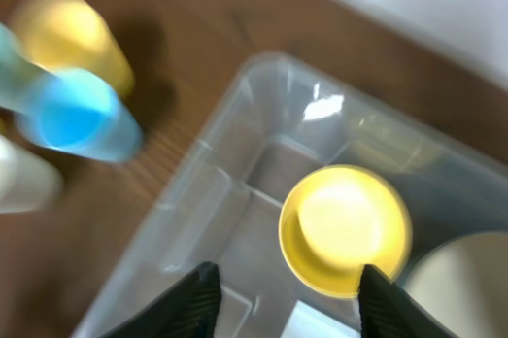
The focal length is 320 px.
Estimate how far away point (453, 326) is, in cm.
23.4
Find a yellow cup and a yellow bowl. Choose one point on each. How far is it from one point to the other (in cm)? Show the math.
Yellow cup: pixel (60, 29), depth ≈ 31.5 cm
Yellow bowl: pixel (345, 223), depth ≈ 30.8 cm
Difference across the image ≈ 34.5 cm
Depth difference = 31.5 - 30.8 = 0.7 cm
Total distance = √(difference across the image² + depth difference²) = √(34.5² + 0.7²) = 34.5 cm
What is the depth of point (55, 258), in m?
0.33
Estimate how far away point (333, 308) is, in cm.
32.5
